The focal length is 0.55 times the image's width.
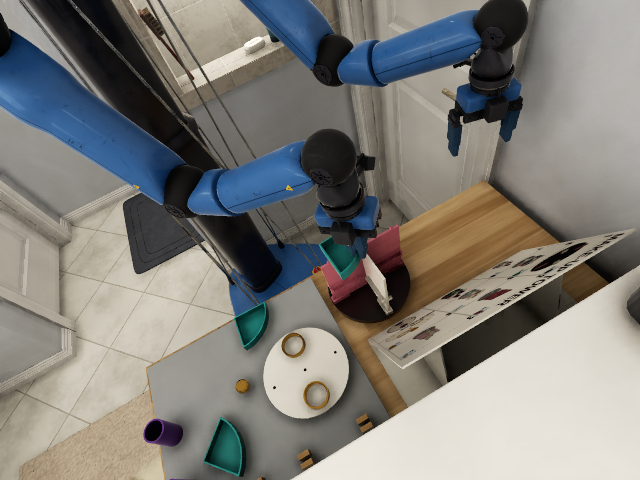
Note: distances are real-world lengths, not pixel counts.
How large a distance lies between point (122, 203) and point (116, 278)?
659 mm

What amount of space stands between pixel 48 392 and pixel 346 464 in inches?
80.66

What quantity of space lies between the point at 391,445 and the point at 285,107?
4.314 feet

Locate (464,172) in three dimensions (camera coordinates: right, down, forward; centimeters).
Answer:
(49.6, -23.2, 123.5)

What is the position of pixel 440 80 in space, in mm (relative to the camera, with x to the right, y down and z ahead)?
(370, -490, 1105)

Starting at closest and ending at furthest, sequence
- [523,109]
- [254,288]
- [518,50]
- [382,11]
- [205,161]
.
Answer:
[518,50] < [523,109] < [205,161] < [382,11] < [254,288]

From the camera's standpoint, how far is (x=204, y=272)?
2.069m

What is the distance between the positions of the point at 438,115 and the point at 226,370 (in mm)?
1023

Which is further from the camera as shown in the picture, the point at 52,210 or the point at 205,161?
the point at 52,210

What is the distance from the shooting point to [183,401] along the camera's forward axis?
0.816 meters

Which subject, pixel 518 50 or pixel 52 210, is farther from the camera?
pixel 52 210

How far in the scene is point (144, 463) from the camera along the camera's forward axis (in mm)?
1541

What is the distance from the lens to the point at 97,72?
773 mm

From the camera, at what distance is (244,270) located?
4.743ft

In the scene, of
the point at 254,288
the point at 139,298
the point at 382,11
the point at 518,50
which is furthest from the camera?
the point at 139,298

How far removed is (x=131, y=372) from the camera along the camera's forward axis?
181.1 centimetres

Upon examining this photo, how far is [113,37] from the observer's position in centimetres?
76.1

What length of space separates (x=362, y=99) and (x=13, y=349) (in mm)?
2003

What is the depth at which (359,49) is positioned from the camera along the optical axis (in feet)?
2.221

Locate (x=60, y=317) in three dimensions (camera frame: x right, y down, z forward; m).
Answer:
(-1.425, 0.426, 1.976)

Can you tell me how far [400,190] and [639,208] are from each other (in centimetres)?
123.2

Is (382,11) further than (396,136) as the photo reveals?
No

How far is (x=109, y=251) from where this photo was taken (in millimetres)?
2335
